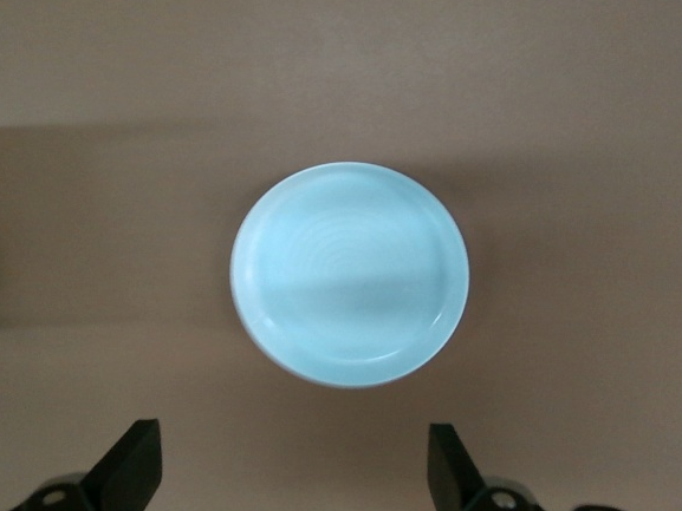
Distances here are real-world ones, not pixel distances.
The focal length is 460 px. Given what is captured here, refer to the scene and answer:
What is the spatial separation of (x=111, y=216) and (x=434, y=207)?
262 millimetres

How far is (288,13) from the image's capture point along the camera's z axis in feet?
1.057

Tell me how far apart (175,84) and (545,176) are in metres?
0.281

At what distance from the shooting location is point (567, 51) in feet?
1.024

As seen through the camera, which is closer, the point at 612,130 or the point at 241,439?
the point at 612,130

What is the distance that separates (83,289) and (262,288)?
0.553 feet

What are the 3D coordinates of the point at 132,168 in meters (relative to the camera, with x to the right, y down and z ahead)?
(-0.167, -0.070, 0.363)

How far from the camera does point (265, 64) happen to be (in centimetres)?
33.3

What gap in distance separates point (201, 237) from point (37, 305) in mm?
176

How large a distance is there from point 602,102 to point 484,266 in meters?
0.138

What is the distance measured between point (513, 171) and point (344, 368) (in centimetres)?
20.0

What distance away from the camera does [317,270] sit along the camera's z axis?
1.187 feet

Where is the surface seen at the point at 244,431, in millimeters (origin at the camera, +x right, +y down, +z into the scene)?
(-90, 164, 419)

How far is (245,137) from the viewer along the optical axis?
348 mm

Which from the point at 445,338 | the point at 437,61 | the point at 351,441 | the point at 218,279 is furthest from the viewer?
the point at 351,441

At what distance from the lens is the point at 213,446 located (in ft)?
1.401

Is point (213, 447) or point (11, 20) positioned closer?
point (11, 20)

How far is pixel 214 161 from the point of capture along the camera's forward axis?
355 mm

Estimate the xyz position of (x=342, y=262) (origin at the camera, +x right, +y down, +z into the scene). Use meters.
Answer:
(0.001, 0.006, 0.360)

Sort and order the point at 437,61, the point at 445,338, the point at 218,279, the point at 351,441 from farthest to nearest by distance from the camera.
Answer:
the point at 351,441 → the point at 218,279 → the point at 445,338 → the point at 437,61

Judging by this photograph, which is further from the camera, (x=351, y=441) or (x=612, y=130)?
(x=351, y=441)

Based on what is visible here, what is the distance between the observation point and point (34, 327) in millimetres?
412

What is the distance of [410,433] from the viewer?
0.402 meters
